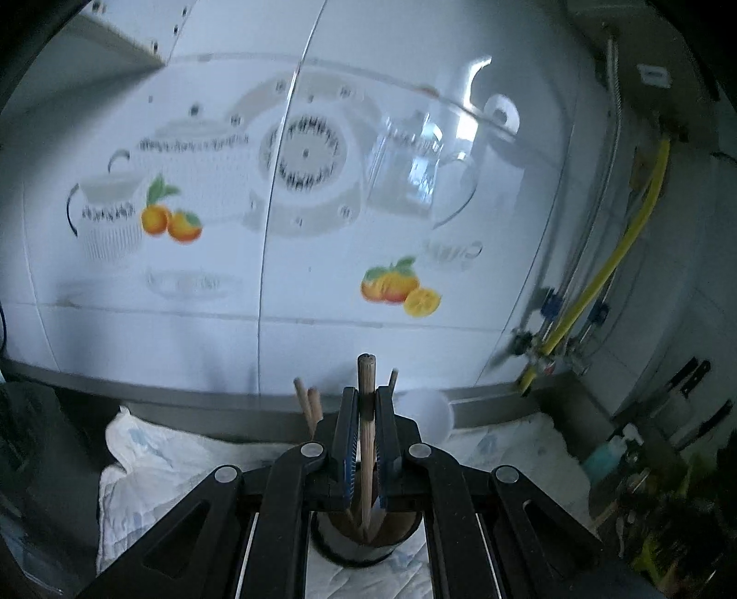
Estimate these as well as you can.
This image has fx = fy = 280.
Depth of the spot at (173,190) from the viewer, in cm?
18.3cm.
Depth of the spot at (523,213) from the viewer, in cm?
29.1cm.
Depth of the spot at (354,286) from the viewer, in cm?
28.5cm.
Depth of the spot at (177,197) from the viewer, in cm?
18.7cm.
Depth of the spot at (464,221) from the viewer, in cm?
27.9cm.
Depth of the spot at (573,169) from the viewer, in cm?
27.3cm.
